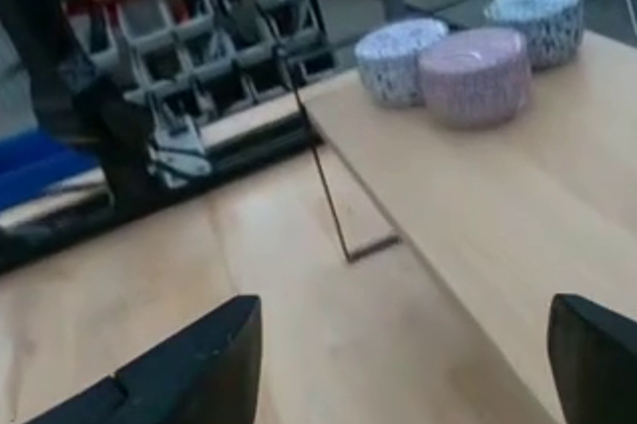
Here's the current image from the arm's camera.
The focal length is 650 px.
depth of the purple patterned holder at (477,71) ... 34.7 centimeters
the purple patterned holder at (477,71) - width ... 5.9 centimeters
